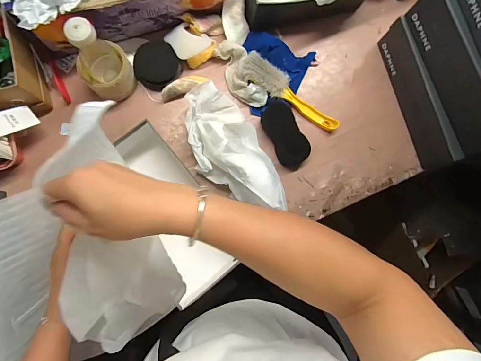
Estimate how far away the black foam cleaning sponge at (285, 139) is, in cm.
62.1
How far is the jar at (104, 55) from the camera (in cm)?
53.4
